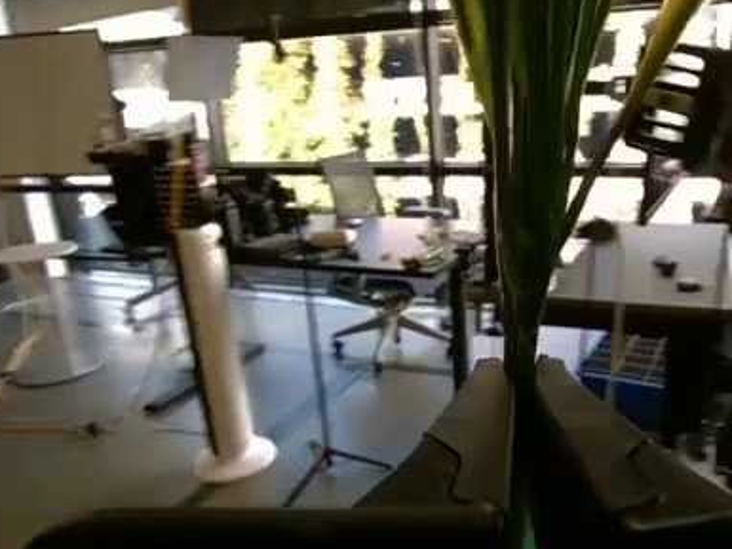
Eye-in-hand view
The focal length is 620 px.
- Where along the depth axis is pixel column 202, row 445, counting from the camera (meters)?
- about 2.877 meters
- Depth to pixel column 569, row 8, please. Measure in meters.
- about 0.083 meters
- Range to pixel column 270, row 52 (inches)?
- about 157.9 inches
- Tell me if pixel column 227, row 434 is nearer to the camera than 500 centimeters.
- yes
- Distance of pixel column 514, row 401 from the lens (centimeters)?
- about 8.3 centimeters
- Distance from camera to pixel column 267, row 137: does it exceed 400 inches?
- no
